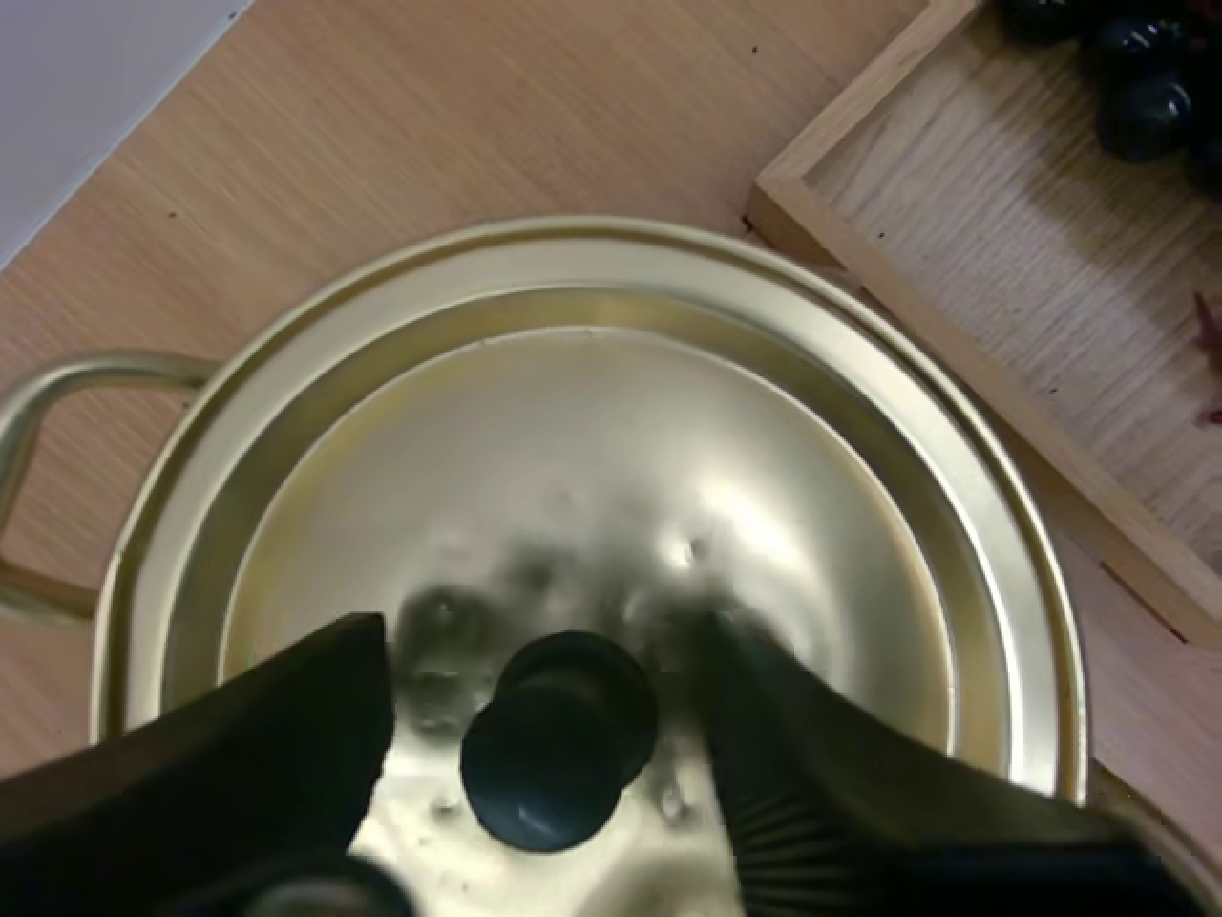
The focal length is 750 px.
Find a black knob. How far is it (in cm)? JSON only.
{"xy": [566, 734], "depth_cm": 9.9}
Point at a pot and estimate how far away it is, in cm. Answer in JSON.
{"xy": [531, 428], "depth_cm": 13.3}
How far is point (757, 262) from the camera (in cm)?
12.7
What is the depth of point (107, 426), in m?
0.21
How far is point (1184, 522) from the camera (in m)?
0.18
